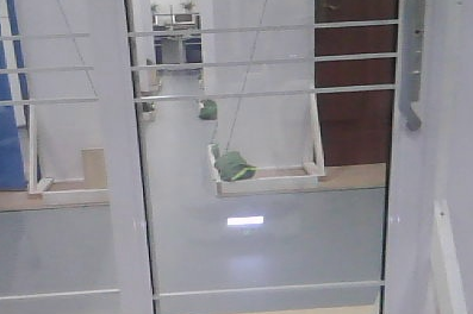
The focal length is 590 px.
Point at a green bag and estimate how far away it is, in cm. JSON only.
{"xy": [231, 165], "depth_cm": 133.2}
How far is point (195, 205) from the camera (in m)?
1.358
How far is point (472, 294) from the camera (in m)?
1.451
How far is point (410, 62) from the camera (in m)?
1.251
